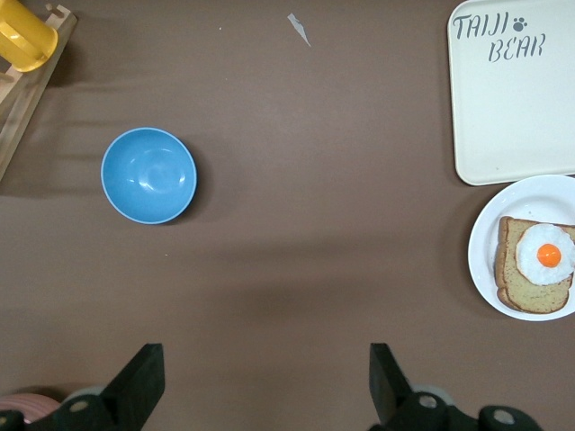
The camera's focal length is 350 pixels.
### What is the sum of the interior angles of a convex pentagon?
The interior angles of a convex pentagon sum to 540 degrees.

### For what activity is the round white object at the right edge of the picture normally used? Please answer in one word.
Serving

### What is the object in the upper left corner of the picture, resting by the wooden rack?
It is a yellow mug.

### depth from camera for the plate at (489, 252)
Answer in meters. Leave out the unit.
0.533

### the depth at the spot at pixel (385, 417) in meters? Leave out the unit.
0.116

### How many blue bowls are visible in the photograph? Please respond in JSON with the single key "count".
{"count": 1}

